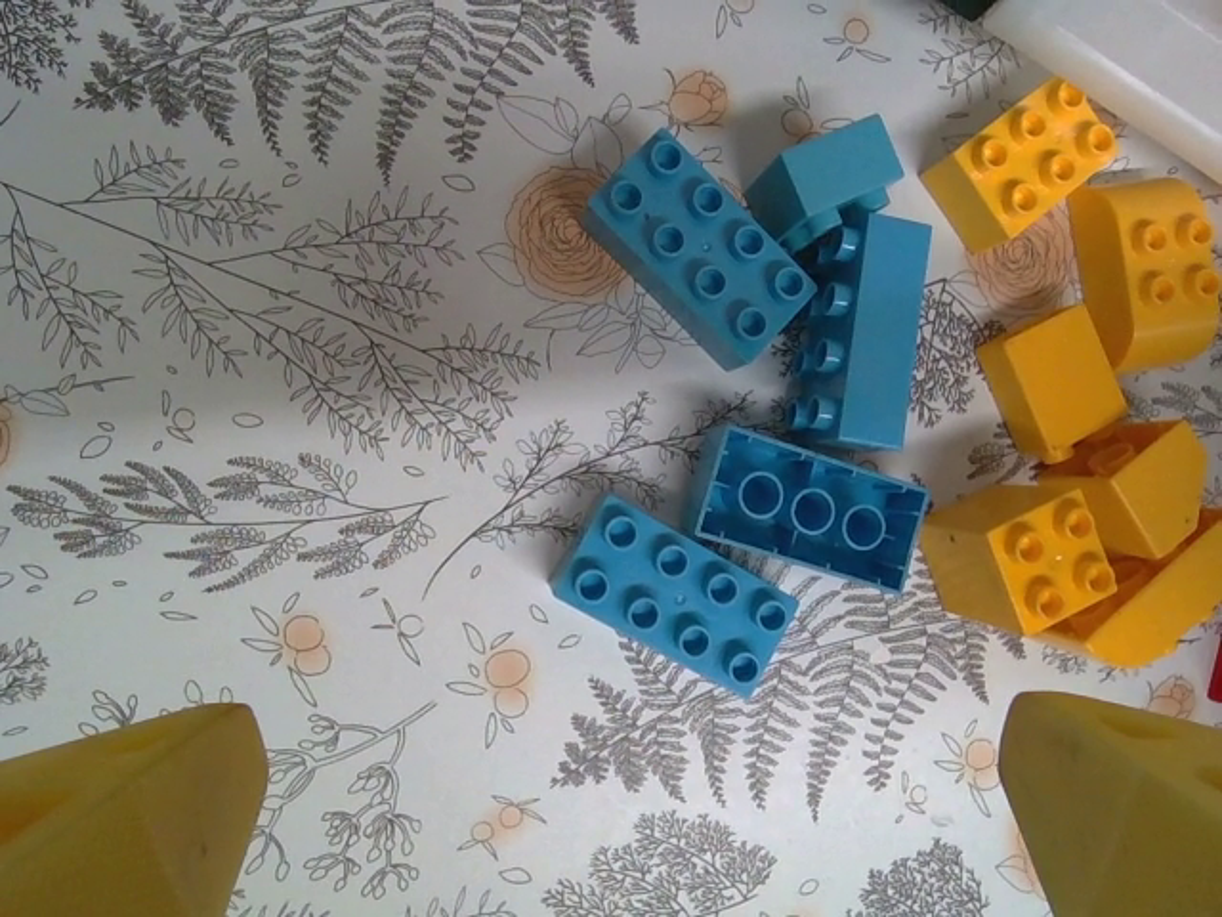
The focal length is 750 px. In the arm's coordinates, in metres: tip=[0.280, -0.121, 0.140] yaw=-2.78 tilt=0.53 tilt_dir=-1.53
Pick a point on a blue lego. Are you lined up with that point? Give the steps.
Blue lego: pixel (842, 170)
Going straight down, the gripper lands at: (557, 606)
Error right in the picture: about 0.077 m
Error up in the picture: about 0.117 m
Picture right, in the arm's axes = (cos(yaw), sin(yaw)) = (cos(-2.78), sin(-2.78)) = (-0.935, -0.354)
Picture up, in the arm's axes = (-sin(yaw), cos(yaw)) = (0.354, -0.935)
Move = error right * picture right + error up * picture up = 0.077 * (-0.935, -0.354) + 0.117 * (0.354, -0.935) = (-0.031, -0.137) m
New position = tip + move = (0.280, -0.121) + (-0.031, -0.137) = (0.249, -0.258) m
Distance to move = sqrt((-0.031)^2 + (-0.137)^2) = 0.140 m
Lined up (within 0.02 m)? 0.140 >= 0.02, so no
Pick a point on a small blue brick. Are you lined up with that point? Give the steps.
Small blue brick: pixel (634, 574)
Going straight down, the gripper lands at: (557, 606)
Error right in the picture: about 0.021 m
Error up in the picture: about 0.008 m
Picture right, in the arm's axes = (cos(yaw), sin(yaw)) = (cos(-2.78), sin(-2.78)) = (-0.935, -0.354)
Picture up, in the arm's axes = (-sin(yaw), cos(yaw)) = (0.354, -0.935)
Move = error right * picture right + error up * picture up = 0.021 * (-0.935, -0.354) + 0.008 * (0.354, -0.935) = (-0.017, -0.015) m
New position = tip + move = (0.280, -0.121) + (-0.017, -0.015) = (0.263, -0.136) m
Distance to move = sqrt((-0.017)^2 + (-0.015)^2) = 0.023 m
Lined up (within 0.02 m)? 0.023 >= 0.02, so no
